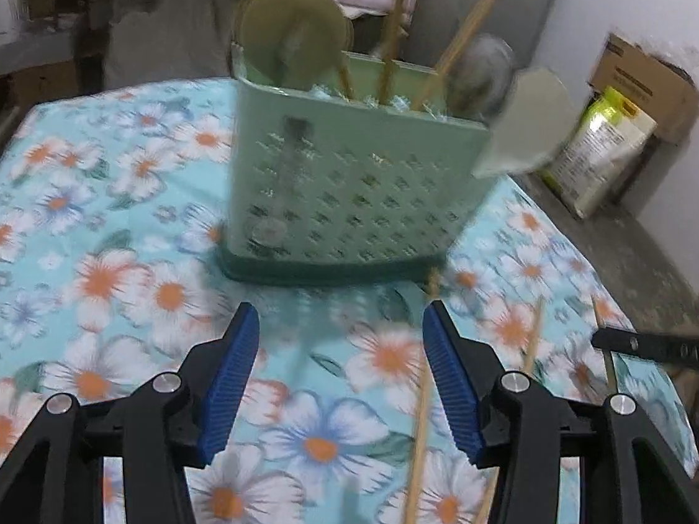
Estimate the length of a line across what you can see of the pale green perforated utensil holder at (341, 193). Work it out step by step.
True size ≈ 15.0 cm
Edge pixels: (352, 283), (369, 58)
Apparent size = √((369 − 352)² + (283 − 58)²) = 226 px
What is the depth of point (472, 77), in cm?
19.5
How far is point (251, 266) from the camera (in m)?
0.242
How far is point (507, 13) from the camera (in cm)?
173.9
